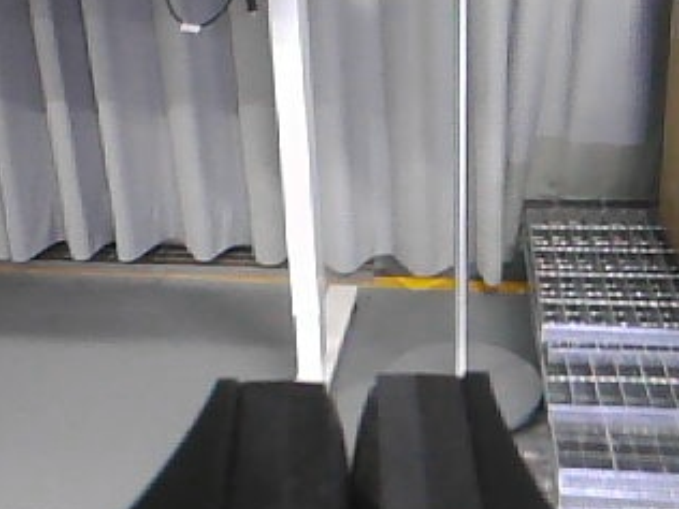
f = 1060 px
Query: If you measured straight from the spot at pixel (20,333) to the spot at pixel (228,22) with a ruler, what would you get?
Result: Somewhere around 2.4 feet.
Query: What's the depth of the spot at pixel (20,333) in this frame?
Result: Depth: 6.9 feet.
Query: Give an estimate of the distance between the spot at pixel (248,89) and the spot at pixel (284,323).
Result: roughly 1.6 feet
